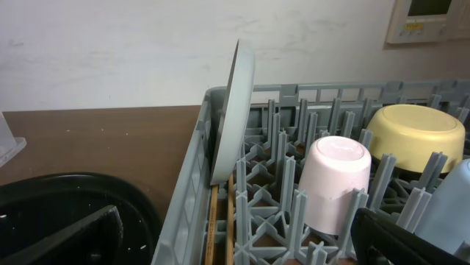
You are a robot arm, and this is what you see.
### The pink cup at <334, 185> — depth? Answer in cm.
Roughly 22.2 centimeters from the viewpoint.

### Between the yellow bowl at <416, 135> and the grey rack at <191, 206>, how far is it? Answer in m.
roughly 0.274 meters

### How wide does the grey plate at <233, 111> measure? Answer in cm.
2.3 centimeters, roughly.

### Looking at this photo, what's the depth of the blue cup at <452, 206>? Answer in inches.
Depth: 8.0 inches.

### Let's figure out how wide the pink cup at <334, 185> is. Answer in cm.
That'd be about 5.0 centimeters.

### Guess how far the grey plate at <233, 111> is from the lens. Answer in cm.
About 22.5 centimeters.

